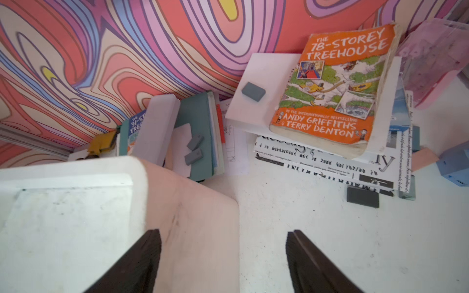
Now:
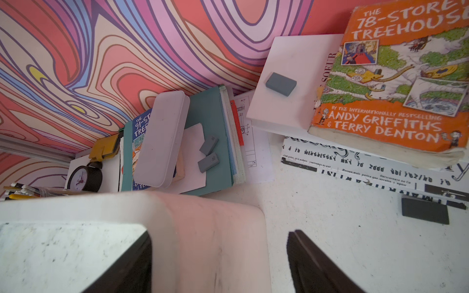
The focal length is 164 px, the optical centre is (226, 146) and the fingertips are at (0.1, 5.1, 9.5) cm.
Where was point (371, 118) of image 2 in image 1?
[312, 119]
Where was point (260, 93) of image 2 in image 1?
[237, 98]
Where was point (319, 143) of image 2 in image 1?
[283, 141]
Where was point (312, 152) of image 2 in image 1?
[278, 149]
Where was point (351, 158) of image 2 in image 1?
[308, 153]
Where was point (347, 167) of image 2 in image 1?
[304, 160]
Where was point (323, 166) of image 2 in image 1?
[285, 160]
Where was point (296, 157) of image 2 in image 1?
[265, 152]
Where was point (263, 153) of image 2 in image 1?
[241, 150]
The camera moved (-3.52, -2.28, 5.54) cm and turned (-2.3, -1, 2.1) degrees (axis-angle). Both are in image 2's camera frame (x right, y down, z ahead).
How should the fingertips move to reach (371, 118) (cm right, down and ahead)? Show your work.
In image 1: (312, 119)
Lens distortion: small
Without the rotation = (312, 119) rotated by (2.3, 1, -2.1) degrees = (315, 109)
Parallax in x = 315 - 371 = -56 px
Pixels from centre = 315 - 226 = 89 px
Depth = (focal length · move right - pixels from centre · move ahead) / parallax = (164 · (-3.52) - 89 · 5.54) / (-56) = (-577.28 - 493.06) / (-56) = -1070.34 / (-56) = 19.1 cm
Right of the camera ≈ 16.9 cm
Down from the camera ≈ -3.1 cm
Offset = (right, down, depth) - fingertips = (16.9, -3.1, 19.1) - (0.1, 5.1, 9.5) = (16.8, -8.2, 9.6) cm
Between the fingers? no
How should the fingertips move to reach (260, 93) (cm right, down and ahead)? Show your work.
In image 1: (237, 98)
Lens distortion: small
Without the rotation = (237, 98) rotated by (2.3, 1, -2.1) degrees = (238, 90)
Parallax in x = 238 - 260 = -22 px
Pixels from centre = 238 - 226 = 12 px
Depth = (focal length · move right - pixels from centre · move ahead) / parallax = (164 · (-3.52) - 12 · 5.54) / (-22) = (-577.28 - 66.48) / (-22) = -643.76 / (-22) = 29.3 cm
Right of the camera ≈ 6.0 cm
Down from the camera ≈ -8.8 cm
Offset = (right, down, depth) - fingertips = (6.0, -8.8, 29.3) - (0.1, 5.1, 9.5) = (5.9, -13.9, 19.8) cm
Between the fingers? no
